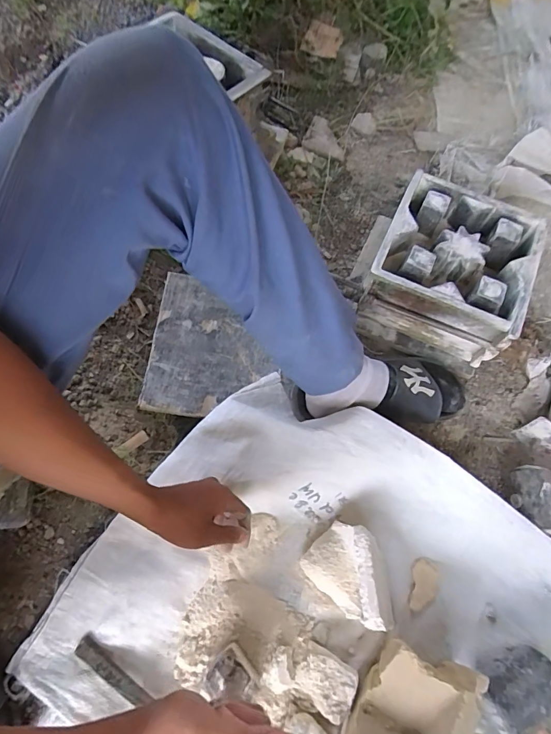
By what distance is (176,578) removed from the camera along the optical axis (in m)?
0.554

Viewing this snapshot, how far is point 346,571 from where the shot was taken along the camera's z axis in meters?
0.549

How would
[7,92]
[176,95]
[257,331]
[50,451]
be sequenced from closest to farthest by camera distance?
[176,95] < [50,451] < [257,331] < [7,92]

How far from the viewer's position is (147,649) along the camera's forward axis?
53.4 cm

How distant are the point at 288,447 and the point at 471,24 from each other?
4.195 feet

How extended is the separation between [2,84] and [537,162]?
3.728 ft

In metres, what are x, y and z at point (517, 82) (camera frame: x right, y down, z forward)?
(0.586, -0.690, 1.009)

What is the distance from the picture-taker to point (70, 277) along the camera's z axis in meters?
0.362

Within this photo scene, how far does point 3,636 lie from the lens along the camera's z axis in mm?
526

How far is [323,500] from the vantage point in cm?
60.9

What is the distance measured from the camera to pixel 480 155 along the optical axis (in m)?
0.908

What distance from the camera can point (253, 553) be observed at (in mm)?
578

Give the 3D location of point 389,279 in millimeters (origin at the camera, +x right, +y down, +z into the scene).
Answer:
(168, -130, 613)

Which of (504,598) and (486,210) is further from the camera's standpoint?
(486,210)

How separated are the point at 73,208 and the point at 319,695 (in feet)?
1.975

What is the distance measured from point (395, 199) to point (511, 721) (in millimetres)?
777

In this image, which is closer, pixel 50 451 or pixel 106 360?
pixel 50 451

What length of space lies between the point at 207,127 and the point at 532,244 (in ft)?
1.812

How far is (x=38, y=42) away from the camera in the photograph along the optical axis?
2.880ft

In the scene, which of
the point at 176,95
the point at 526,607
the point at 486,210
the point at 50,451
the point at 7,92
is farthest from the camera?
the point at 7,92

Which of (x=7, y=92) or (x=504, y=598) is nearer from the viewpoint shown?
(x=504, y=598)

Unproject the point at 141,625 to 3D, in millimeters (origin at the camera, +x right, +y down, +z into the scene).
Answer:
(-177, 341, 537)

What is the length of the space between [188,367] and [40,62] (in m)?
0.788
